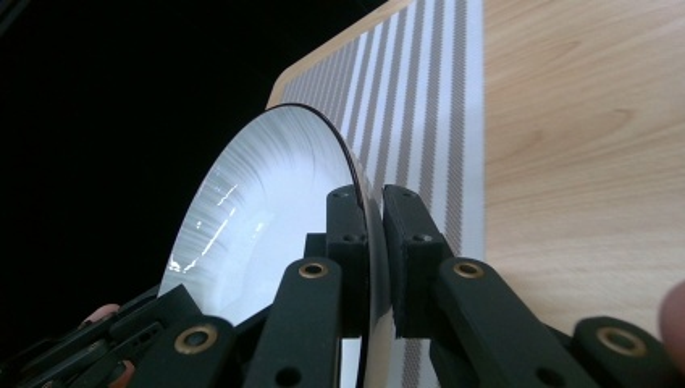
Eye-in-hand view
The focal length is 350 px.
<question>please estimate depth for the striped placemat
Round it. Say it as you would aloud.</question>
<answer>thirty-two centimetres</answer>
